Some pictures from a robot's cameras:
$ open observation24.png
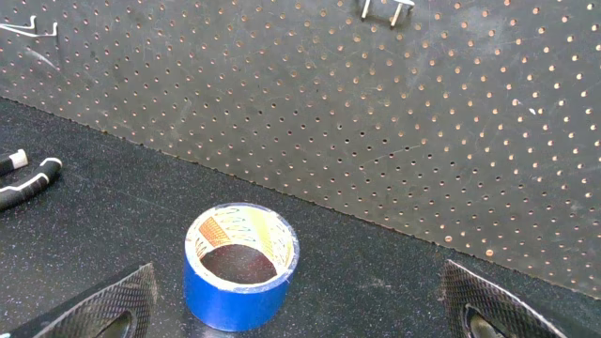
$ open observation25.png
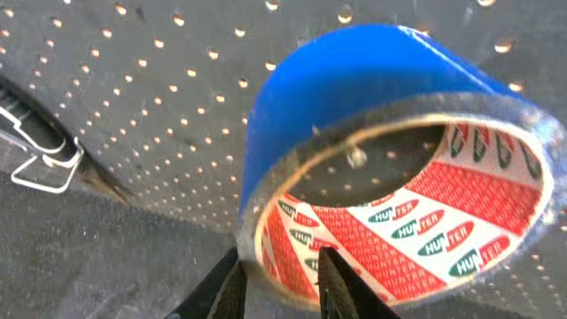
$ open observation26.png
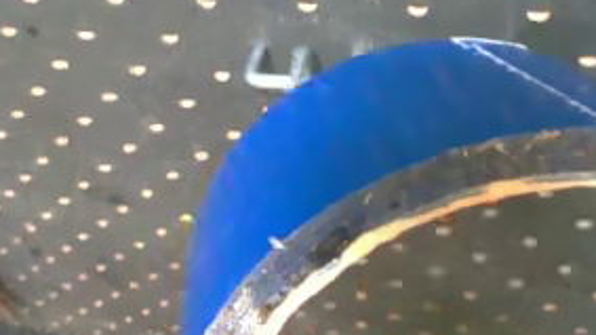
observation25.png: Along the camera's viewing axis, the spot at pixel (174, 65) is 0.138 m out.
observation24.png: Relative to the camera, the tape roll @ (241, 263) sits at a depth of 0.285 m.
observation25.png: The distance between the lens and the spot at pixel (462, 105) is 0.063 m.
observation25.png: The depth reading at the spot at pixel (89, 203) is 0.324 m.
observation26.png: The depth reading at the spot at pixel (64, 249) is 0.304 m.
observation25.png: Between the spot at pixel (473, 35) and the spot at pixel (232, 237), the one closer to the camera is the spot at pixel (473, 35).
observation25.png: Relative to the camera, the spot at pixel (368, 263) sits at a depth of 0.128 m.
